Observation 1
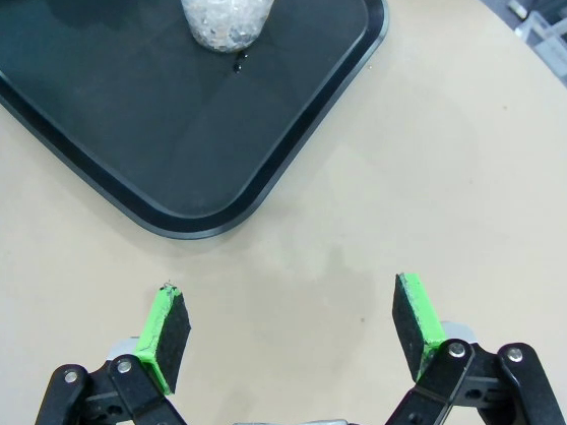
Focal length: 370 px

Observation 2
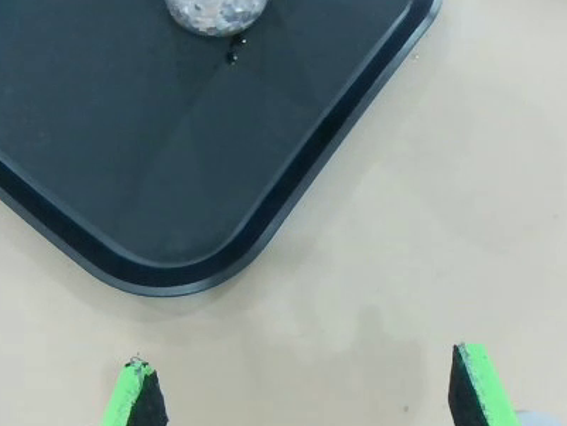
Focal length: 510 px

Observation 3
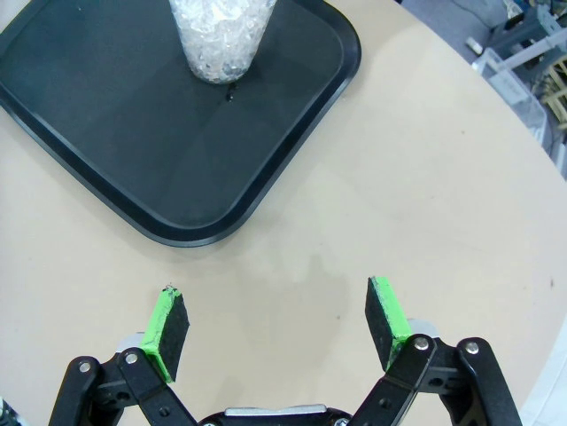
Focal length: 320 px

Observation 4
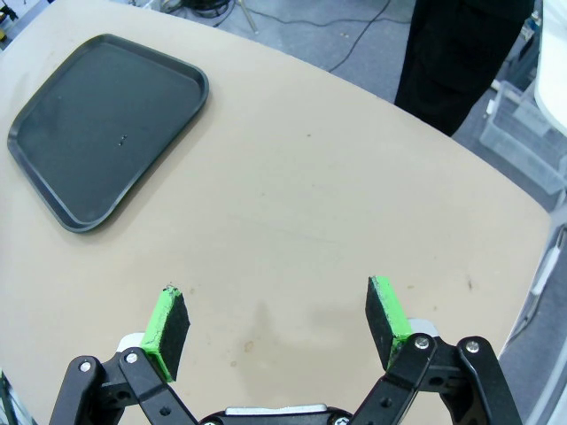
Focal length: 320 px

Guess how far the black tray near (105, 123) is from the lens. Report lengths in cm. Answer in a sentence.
The distance from the camera to the black tray near (105, 123) is 38.8 centimetres.
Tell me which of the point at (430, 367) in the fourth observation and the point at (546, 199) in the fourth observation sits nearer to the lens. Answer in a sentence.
Of the two, the point at (430, 367) in the fourth observation and the point at (546, 199) in the fourth observation, the one nearest the camera is the point at (430, 367) in the fourth observation.
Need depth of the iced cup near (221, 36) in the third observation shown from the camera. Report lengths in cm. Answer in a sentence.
The distance between the lens and the iced cup near (221, 36) in the third observation shown is 17.3 centimetres.
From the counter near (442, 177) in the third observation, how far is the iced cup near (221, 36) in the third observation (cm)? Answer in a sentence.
The iced cup near (221, 36) in the third observation lies at a distance from the counter near (442, 177) in the third observation of about 23.3 centimetres.
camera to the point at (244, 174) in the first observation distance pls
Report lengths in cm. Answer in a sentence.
The camera's distance to the point at (244, 174) in the first observation comes out to 24.3 centimetres.
